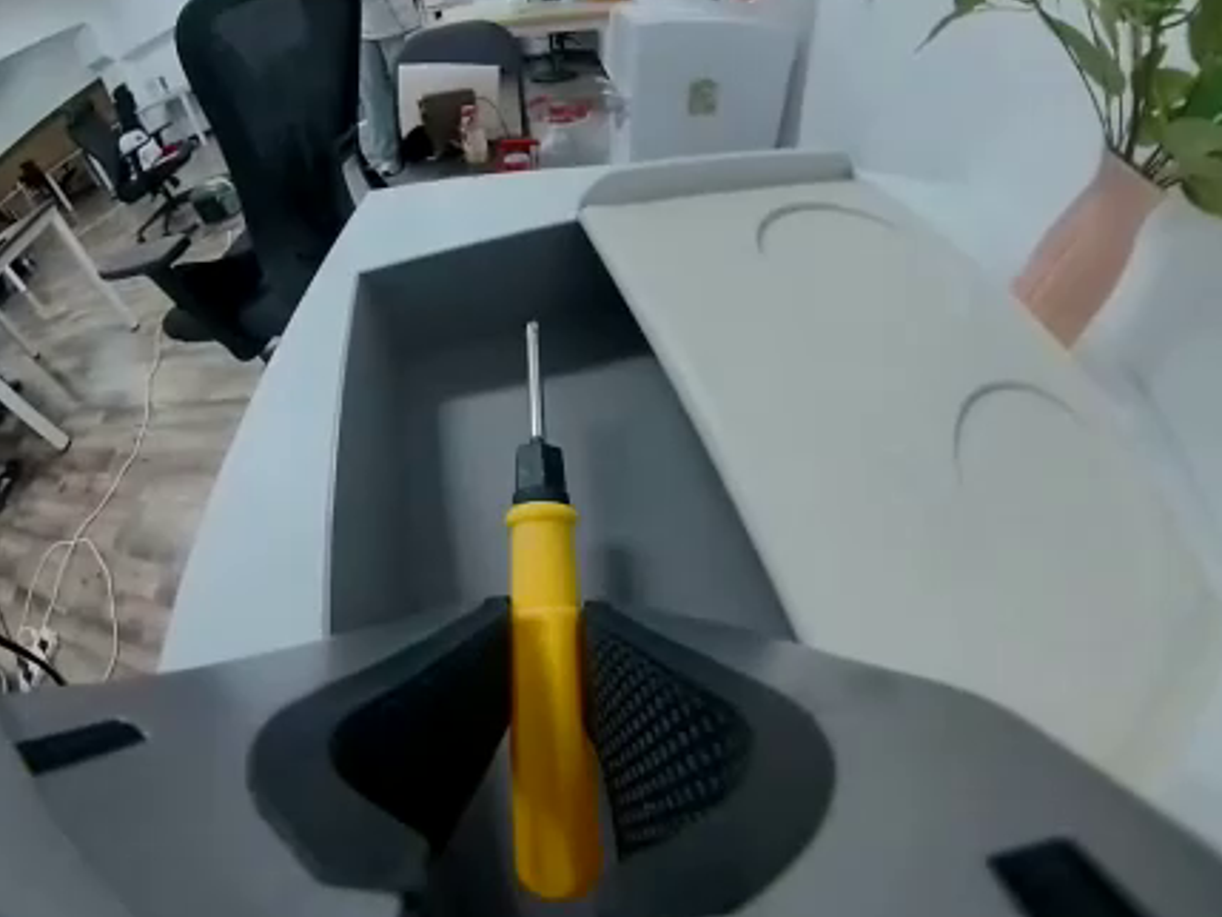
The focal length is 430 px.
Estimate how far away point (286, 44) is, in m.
0.532
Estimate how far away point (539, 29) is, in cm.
135.2
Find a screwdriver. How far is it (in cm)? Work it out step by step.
Position in the image: (545, 536)
Opposite edges: (511, 612), (582, 611)
Size in the image = √((582 - 511)² + (612 - 611)²) = 71 px
Real size ≈ 1.8 cm
Distance = focal length × real size / size in the image = 430 × 1.8 / 71 = 10.9 cm
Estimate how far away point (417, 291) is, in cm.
18.3
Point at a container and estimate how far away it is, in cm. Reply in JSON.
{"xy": [380, 434], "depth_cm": 15.6}
